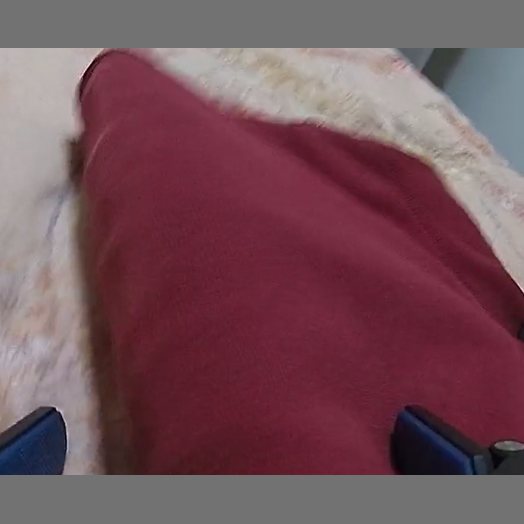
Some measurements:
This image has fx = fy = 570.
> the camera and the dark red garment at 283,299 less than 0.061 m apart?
no
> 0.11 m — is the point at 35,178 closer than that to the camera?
no
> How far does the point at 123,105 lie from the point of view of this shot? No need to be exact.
approx. 0.21 m
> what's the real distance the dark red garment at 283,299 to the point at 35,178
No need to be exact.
approx. 0.15 m
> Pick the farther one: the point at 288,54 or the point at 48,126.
the point at 288,54
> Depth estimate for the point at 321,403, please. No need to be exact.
approx. 0.12 m
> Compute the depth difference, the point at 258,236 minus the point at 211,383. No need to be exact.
approx. 0.03 m
